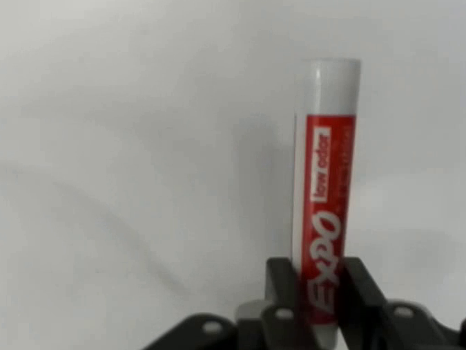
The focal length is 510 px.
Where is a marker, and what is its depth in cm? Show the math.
Position in the image: (328, 166)
Edges: (293, 202), (348, 206)
Size in pixels = √((348 − 293)² + (206 − 202)²) = 55 px
True size ≈ 1.6 cm
Depth = focal length × true size / size in pixels = 510 × 1.6 / 55 = 14.8 cm
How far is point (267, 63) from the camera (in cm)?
21.8
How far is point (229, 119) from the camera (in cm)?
22.5
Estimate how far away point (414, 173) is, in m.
0.237
